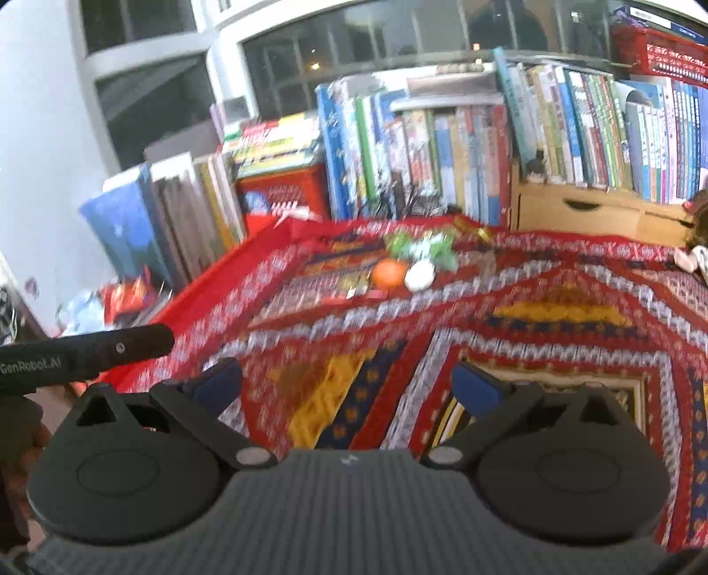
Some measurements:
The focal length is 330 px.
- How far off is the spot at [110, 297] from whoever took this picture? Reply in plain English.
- The spot at [110, 297] lies at roughly 48.6 centimeters from the camera.
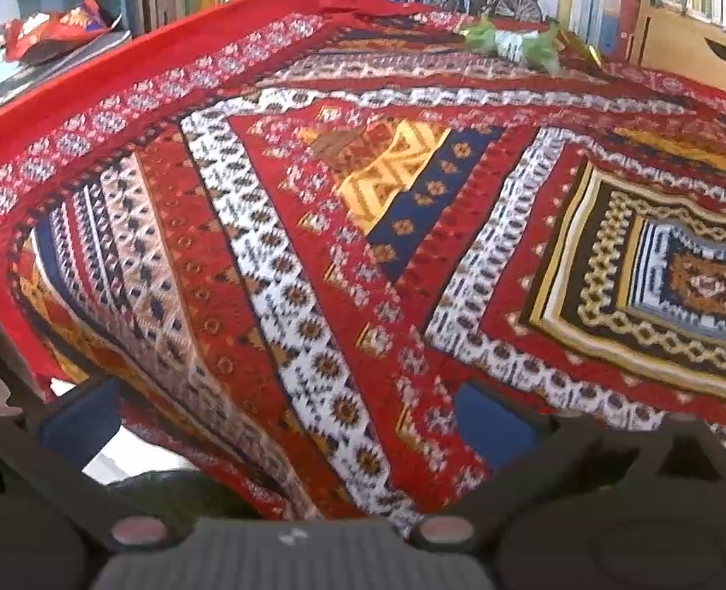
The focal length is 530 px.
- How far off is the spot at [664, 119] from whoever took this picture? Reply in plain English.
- The spot at [664, 119] lies at roughly 47.5 centimeters from the camera.
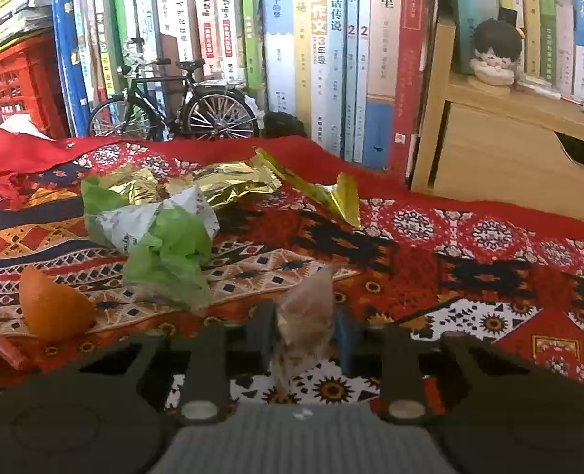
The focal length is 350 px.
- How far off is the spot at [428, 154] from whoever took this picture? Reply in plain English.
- The spot at [428, 154] lies at roughly 23.4 centimeters from the camera.
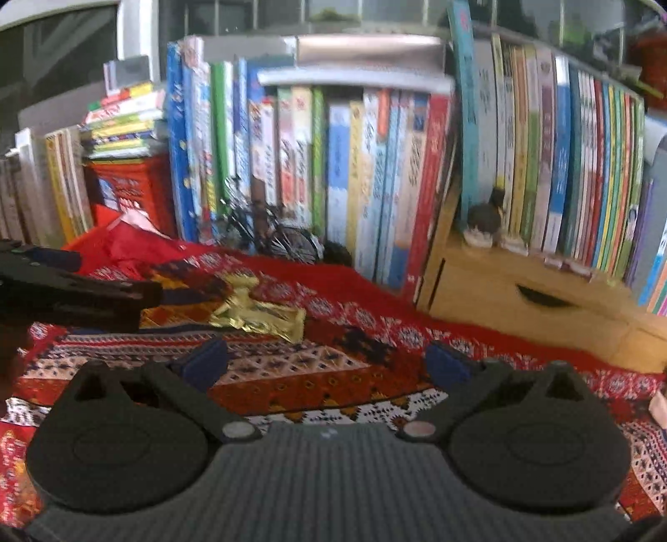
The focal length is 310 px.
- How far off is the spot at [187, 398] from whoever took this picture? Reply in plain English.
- The spot at [187, 398] lies at roughly 6.5 centimeters from the camera.
